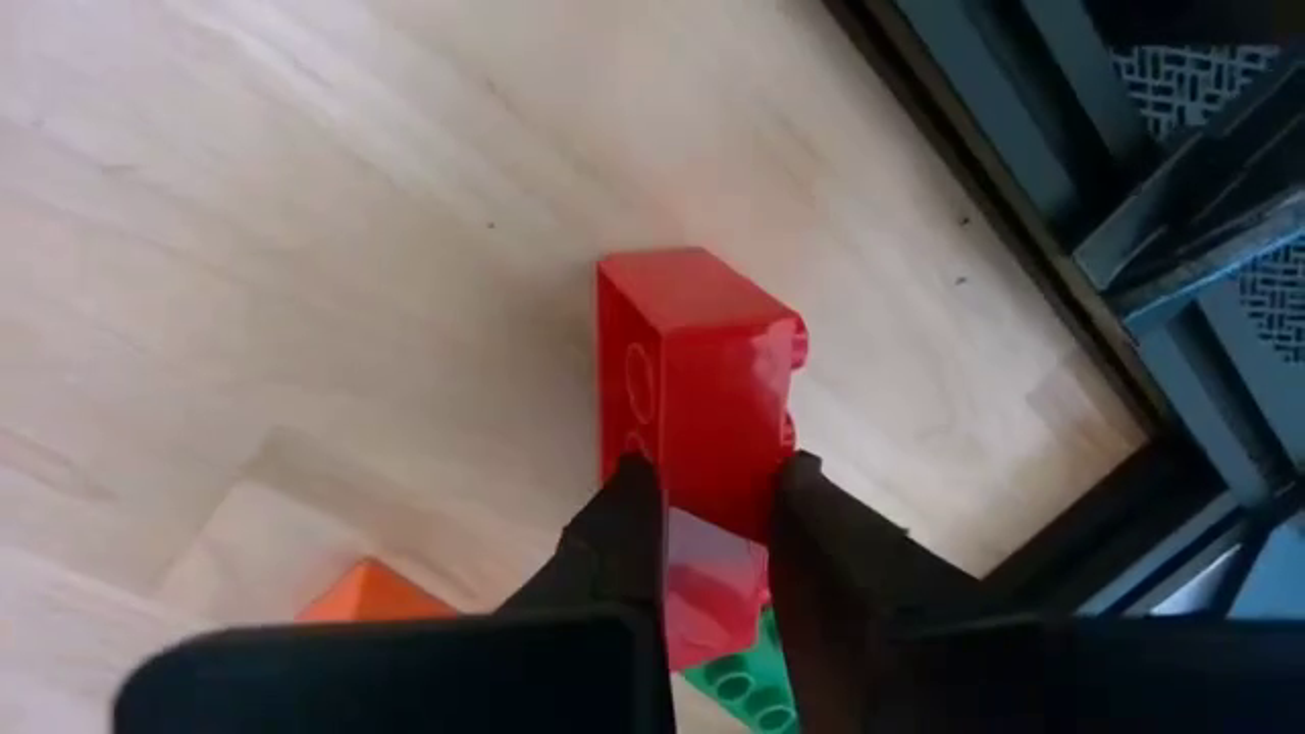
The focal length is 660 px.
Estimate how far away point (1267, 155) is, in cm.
9.1
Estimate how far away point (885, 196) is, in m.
0.11
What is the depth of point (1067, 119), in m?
0.09
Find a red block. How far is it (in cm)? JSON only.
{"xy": [700, 339], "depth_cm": 8.7}
